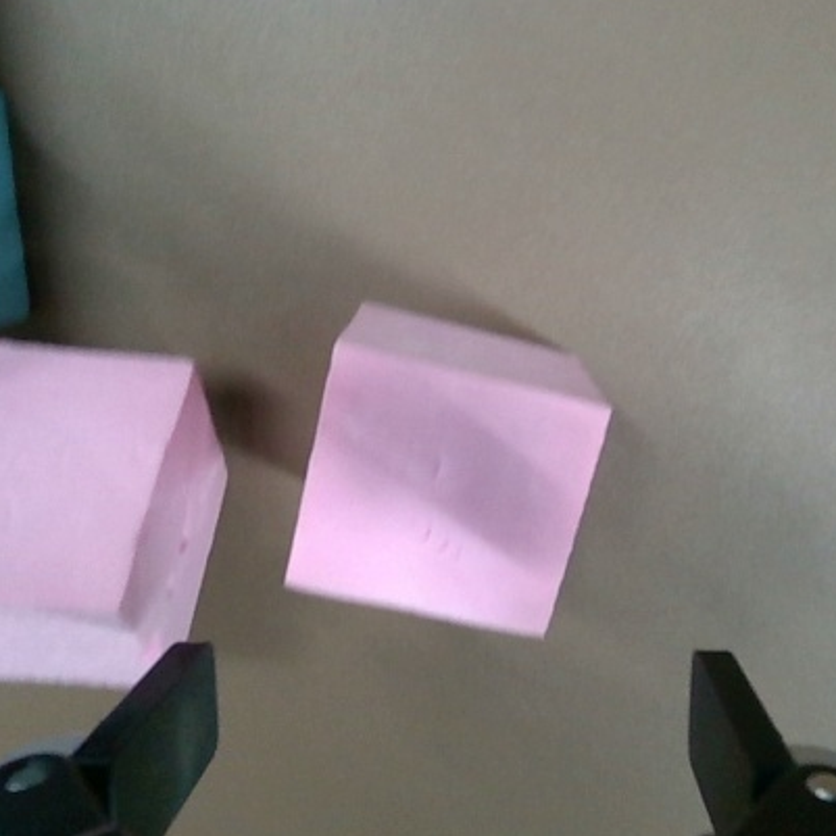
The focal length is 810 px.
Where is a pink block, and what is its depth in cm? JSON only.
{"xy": [23, 534], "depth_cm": 16.8}
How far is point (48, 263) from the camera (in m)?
0.219
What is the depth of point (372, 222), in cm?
22.3
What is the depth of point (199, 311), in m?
0.225
